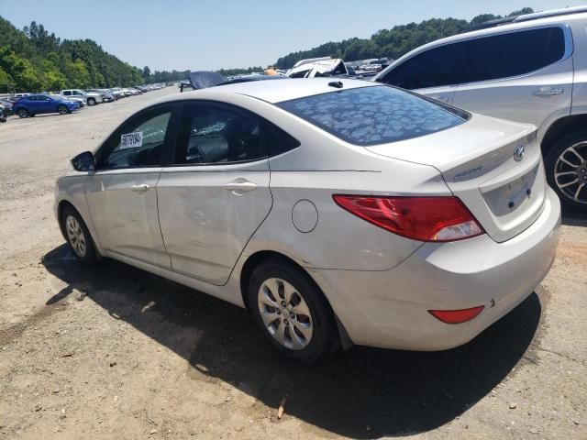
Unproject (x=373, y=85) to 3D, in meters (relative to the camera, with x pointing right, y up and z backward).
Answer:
(0.59, 0.99, -3.58)

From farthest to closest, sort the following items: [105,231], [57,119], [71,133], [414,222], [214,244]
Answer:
[57,119] → [71,133] → [105,231] → [214,244] → [414,222]

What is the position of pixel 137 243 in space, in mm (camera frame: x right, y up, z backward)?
(-1251, -187, -3895)

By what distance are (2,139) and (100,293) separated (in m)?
18.5

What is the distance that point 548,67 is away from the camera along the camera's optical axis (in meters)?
4.93

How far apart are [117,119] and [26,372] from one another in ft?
80.9

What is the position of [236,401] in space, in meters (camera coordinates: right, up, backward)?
(-0.32, -1.02, -2.73)

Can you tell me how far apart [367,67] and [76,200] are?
1175 inches

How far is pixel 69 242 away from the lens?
16.4ft

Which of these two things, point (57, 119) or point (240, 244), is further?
point (57, 119)

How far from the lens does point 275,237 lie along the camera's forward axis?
8.70 ft

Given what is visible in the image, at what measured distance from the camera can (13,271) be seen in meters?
4.97

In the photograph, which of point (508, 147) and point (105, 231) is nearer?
point (508, 147)

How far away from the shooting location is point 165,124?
3596 mm

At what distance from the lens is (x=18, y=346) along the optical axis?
11.7ft

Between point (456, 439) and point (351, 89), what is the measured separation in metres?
2.27

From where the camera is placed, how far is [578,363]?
8.89ft

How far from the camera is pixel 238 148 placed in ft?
9.98

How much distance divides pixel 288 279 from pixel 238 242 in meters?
0.42

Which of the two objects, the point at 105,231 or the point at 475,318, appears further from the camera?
the point at 105,231

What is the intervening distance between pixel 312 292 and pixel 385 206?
2.10 ft

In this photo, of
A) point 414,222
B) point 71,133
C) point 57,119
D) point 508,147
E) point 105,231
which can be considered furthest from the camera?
point 57,119

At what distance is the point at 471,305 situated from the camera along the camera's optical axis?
7.51ft
